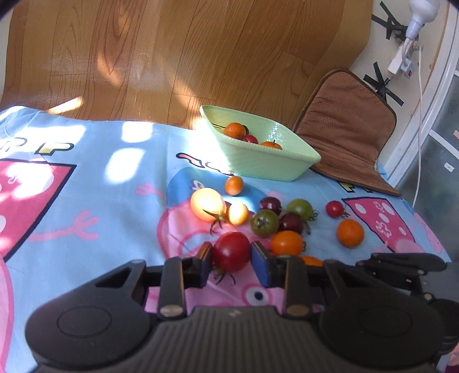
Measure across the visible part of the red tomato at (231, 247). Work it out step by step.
Physical size: about 3.0 cm
Edges: (231, 231), (231, 273)
Size in the image = 273 - 231 = 42 px
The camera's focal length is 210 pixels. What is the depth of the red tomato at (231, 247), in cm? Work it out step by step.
Distance from the camera = focal length * physical size / size in the image = 210 * 3.0 / 42 = 15.0 cm
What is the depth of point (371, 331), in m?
0.043
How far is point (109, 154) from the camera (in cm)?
23.4
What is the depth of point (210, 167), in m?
0.274
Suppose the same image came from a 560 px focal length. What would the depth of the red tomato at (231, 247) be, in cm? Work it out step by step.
Distance from the camera = focal length * physical size / size in the image = 560 * 3.0 / 42 = 40.0 cm
